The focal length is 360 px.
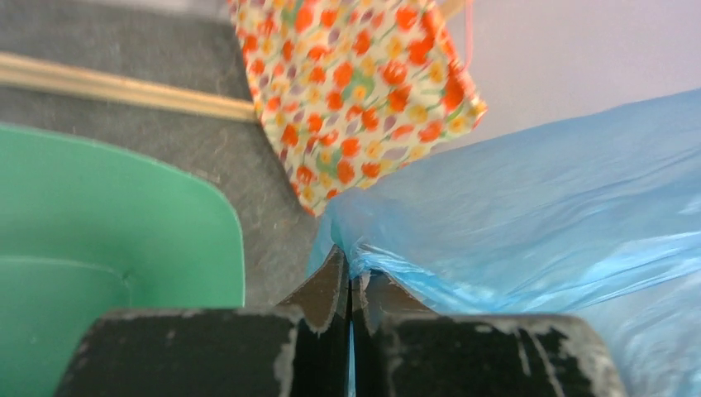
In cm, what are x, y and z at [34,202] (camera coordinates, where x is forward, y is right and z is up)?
(30.4, -27.6, -0.2)

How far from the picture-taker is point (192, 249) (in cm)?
35.2

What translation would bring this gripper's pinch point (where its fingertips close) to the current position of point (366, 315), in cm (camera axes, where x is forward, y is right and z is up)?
(-7.6, 0.4, -0.5)

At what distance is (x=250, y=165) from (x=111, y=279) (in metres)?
0.290

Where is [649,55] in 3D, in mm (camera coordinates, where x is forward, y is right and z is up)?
(515, 427, 210)

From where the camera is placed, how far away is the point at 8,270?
0.384m

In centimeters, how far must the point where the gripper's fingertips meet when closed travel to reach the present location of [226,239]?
20.1

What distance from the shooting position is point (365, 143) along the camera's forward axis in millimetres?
551

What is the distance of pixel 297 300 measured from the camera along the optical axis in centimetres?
8.4

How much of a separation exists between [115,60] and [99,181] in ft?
1.200

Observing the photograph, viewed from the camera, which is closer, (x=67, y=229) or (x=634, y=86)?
(x=67, y=229)

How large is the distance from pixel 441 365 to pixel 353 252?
3.63 inches

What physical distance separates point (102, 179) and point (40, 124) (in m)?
0.267

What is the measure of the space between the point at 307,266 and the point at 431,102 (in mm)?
368

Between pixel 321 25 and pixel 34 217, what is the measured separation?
448 millimetres

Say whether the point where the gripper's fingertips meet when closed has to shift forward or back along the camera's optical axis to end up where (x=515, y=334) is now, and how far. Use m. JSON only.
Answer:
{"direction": "back", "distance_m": 0.117}

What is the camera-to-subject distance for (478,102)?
0.452 meters

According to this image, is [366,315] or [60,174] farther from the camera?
[60,174]

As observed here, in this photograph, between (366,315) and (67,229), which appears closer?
(366,315)

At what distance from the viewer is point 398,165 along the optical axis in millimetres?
530

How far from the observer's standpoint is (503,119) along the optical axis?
671mm

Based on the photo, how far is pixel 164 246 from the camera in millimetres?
379

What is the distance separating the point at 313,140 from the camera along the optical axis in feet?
1.979

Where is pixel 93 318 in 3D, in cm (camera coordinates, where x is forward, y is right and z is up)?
(41.8, -31.0, -14.0)

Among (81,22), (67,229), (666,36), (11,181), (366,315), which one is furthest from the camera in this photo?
(81,22)

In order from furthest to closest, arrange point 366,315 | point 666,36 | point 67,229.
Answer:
point 666,36
point 67,229
point 366,315

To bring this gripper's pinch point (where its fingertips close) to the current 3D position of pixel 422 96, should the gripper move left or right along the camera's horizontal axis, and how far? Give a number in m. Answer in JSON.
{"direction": "right", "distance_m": 0.091}
